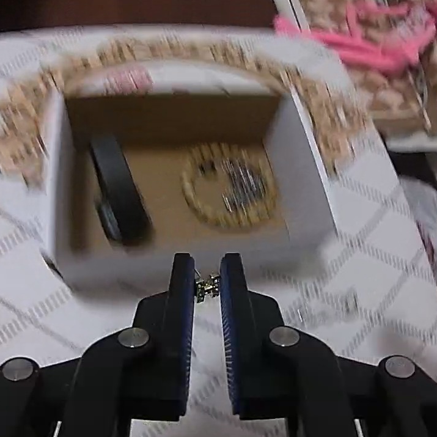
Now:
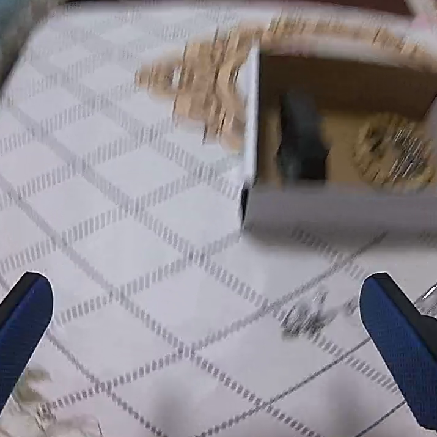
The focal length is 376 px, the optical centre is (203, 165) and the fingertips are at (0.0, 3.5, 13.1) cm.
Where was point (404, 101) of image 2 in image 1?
[236, 128]
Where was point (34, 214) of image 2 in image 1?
out of view
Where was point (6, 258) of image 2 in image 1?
out of view
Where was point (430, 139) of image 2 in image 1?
[268, 165]
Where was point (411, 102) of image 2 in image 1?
[244, 128]
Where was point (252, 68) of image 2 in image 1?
[53, 121]
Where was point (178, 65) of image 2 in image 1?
[1, 110]
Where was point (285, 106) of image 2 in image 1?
[94, 154]
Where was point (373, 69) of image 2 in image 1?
[195, 101]
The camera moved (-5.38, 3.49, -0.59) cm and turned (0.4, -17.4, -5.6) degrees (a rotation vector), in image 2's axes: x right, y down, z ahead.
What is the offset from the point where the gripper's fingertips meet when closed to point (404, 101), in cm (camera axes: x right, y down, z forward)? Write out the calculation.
In image 1: (236, 128)
Lens distortion: too large to triangulate
Estimated depth ≈ 29.5 cm
Right of the camera ≈ 17.8 cm
Down from the camera ≈ -5.7 cm
From the fingertips = (right, down, depth) - fingertips = (17.8, -5.7, 29.5) - (0.0, 3.5, 13.1) = (17.8, -9.2, 16.4) cm
Is that point where the fingertips would close? no
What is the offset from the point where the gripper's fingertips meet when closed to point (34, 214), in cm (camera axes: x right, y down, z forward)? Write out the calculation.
In image 1: out of view, so can't triangulate
Estimated depth ≈ 28.1 cm
Right of the camera ≈ -13.7 cm
Down from the camera ≈ 3.9 cm
From the fingertips = (right, down, depth) - fingertips = (-13.7, 3.9, 28.1) - (0.0, 3.5, 13.1) = (-13.7, 0.4, 15.0) cm
Is that point where the fingertips would close? no
